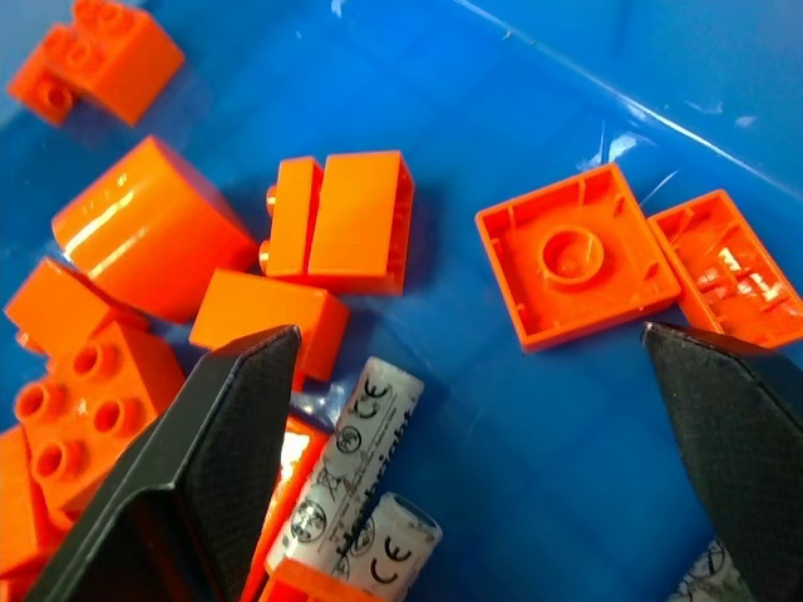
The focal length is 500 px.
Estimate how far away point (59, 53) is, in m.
0.157
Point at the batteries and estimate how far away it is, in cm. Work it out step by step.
Pixel: (353, 482)
Edges: (308, 566), (394, 365)
Span in the image = √((394 - 308)² + (566 - 365)²) = 219 px
Actual span ≈ 4.4 cm
Depth = focal length · actual span / span in the image = 500 · 4.4 / 219 = 10.0 cm
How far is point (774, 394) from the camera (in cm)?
6.7
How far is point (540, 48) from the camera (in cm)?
13.4
